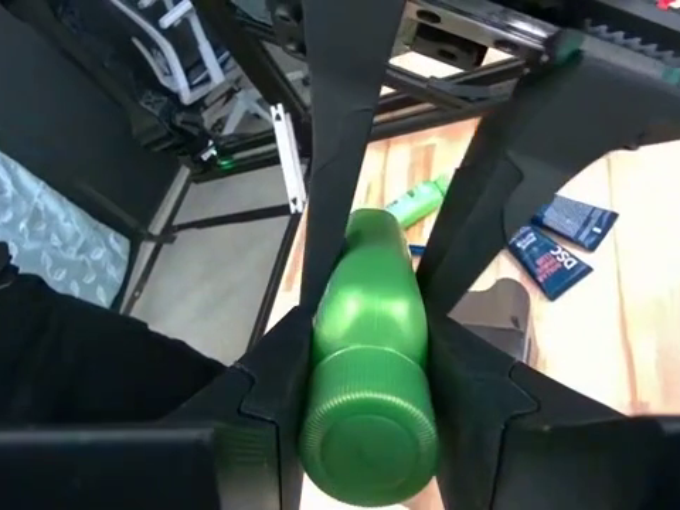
(1) What's the z-distance of the spot at (383, 472) from the camera?
Solution: The camera sees the spot at (383, 472) at a depth of 71 mm.
(2) Need depth of the spot at (132, 231) from the camera.
Solution: The spot at (132, 231) sits 2398 mm from the camera.
(3) Which is farther out, the spot at (285, 408) or the spot at (590, 245)?
Solution: Given the spot at (285, 408) and the spot at (590, 245), the farther one from the lens is the spot at (590, 245).
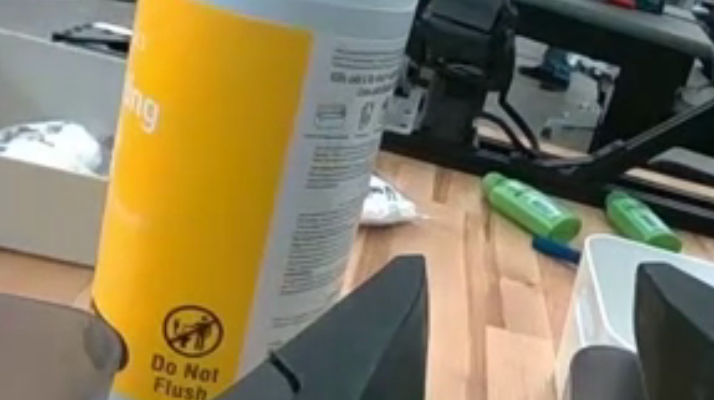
(4) What's the z-distance of the spot at (334, 16) from the camera?
Solution: The camera sees the spot at (334, 16) at a depth of 286 mm.
(5) Need depth of the spot at (416, 135) from the camera.
Solution: The spot at (416, 135) sits 710 mm from the camera.
(6) Which is farther out, the spot at (394, 398) or the spot at (70, 75)?
Solution: Given the spot at (394, 398) and the spot at (70, 75), the farther one from the lens is the spot at (70, 75).
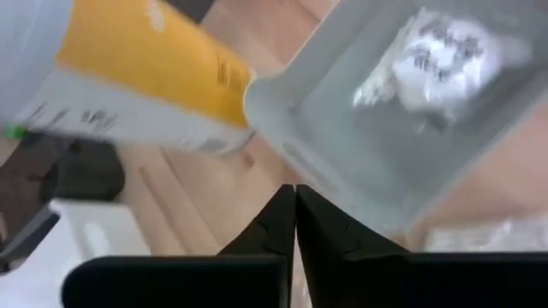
(7) What's the z-distance of the spot at (467, 121) from the camera?
Solution: The camera sees the spot at (467, 121) at a depth of 206 mm.
(8) Need depth of the spot at (265, 178) from the camera.
Solution: The spot at (265, 178) sits 275 mm from the camera.
(9) Which is farther out, the spot at (59, 191) or the spot at (156, 165)?
Solution: Given the spot at (59, 191) and the spot at (156, 165), the farther one from the lens is the spot at (156, 165).
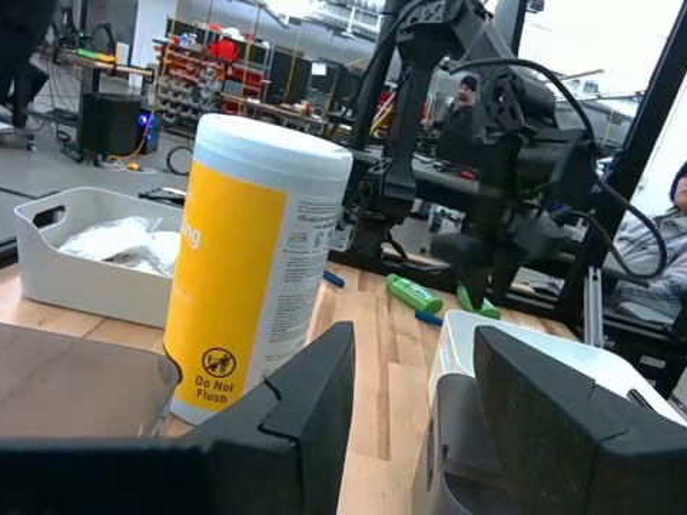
(10) What's the z-distance of the spot at (265, 225) from the camera?
Solution: The camera sees the spot at (265, 225) at a depth of 294 mm.
(11) Need depth of the spot at (99, 285) from the camera.
Solution: The spot at (99, 285) sits 423 mm from the camera.
(12) Which is farther out, the spot at (89, 146) or the spot at (222, 356)?
Solution: Given the spot at (89, 146) and the spot at (222, 356), the farther one from the lens is the spot at (89, 146).
